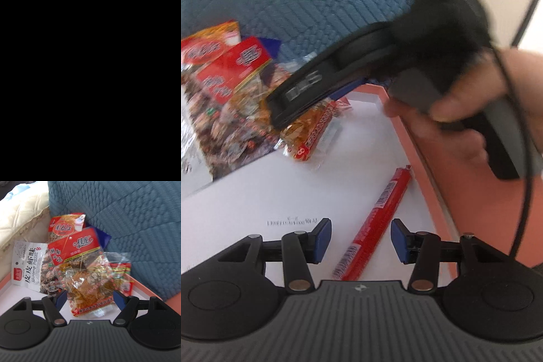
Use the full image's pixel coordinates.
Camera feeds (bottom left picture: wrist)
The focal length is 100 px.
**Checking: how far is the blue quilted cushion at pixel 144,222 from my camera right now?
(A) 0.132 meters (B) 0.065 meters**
A

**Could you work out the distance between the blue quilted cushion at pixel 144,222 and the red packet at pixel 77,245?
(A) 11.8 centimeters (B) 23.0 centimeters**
A

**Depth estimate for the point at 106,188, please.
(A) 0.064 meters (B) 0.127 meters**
B

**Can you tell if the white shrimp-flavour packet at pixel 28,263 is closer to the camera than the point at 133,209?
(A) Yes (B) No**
B

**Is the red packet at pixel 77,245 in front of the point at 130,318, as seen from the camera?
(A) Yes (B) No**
B

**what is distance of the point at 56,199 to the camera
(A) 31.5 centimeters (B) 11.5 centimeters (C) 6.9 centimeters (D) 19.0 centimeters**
D

